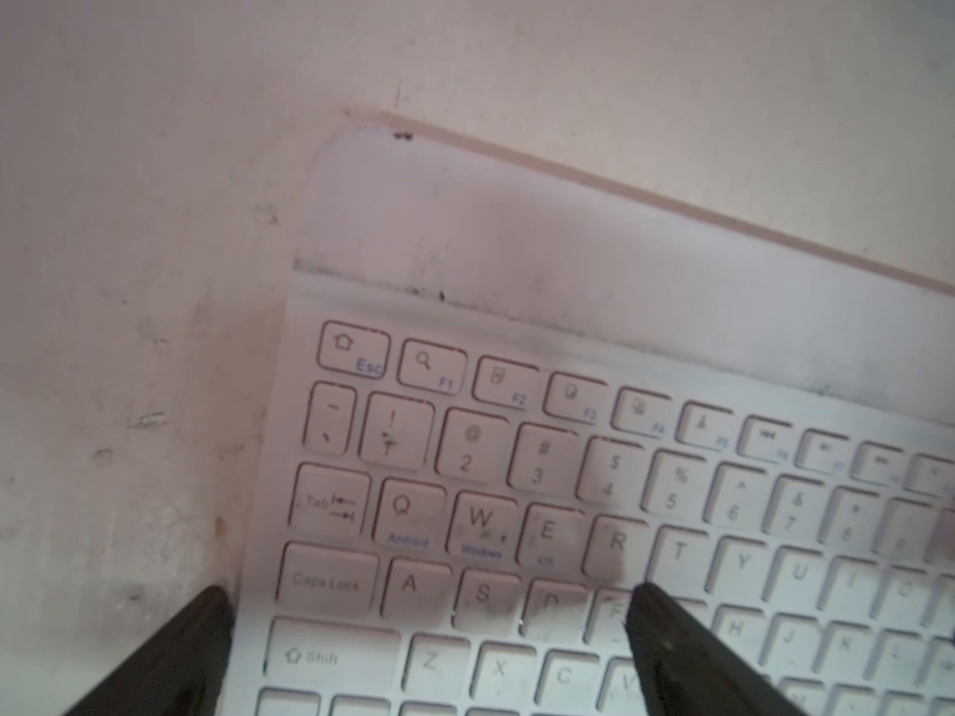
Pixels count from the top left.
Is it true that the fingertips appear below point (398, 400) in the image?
Yes.
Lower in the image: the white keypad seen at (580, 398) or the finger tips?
The finger tips are lower in the image.
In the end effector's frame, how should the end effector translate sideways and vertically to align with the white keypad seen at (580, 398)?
It's 35 mm to the right and 38 mm up in the gripper's frame.
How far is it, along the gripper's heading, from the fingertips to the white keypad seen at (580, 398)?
Roughly 23 mm.
